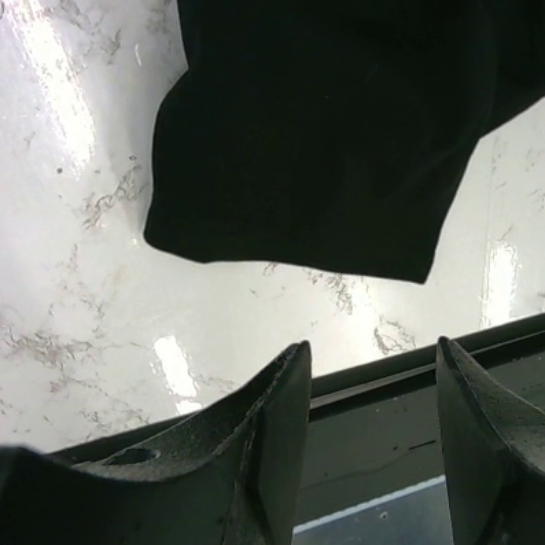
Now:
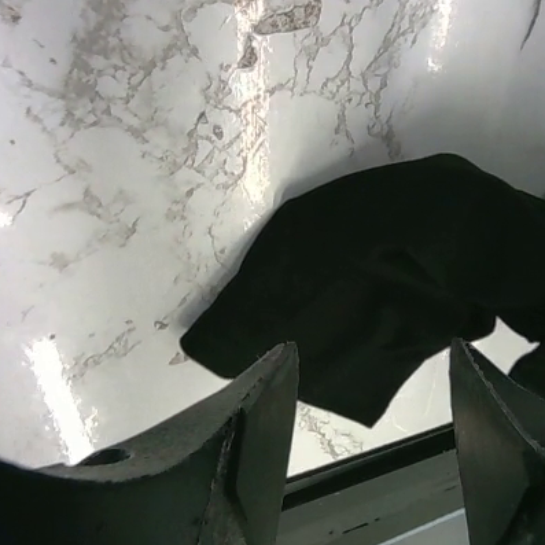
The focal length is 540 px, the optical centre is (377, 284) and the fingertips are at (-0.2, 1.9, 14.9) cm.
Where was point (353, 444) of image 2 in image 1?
[403, 337]
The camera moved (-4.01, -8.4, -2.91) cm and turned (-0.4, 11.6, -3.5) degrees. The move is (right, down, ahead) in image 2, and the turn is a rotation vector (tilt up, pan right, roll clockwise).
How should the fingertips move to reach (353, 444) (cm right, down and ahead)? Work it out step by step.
Match in image 1: (403, 337)
Lens distortion: small
Without the rotation = (403, 337) rotated by (0.4, -11.6, 3.5) degrees = (290, 332)
Parallax in y = 332 - 444 = -112 px
Pixels from centre = 332 - 284 = 48 px
Depth = (focal length * move down - pixels from centre * move ahead) / parallax = (540 * (-8.4) - 48 * (-2.91)) / (-112) = (-4536 - (-139.68)) / (-112) = -4396.32 / (-112) = 39.3 cm
Right of the camera = (x - centre x) * depth / focal length = (353 - 377) * 39.3 / 540 = -1.7 cm
Down from the camera = (y - centre y) * depth / focal length = (444 - 284) * 39.3 / 540 = 11.6 cm
From the fingertips = (right, down, depth) - fingertips = (-1.7, 11.6, 39.3) - (-0.2, 1.9, 14.9) = (-1.5, 9.7, 24.4) cm
Would closing now pinch that exact spot? no
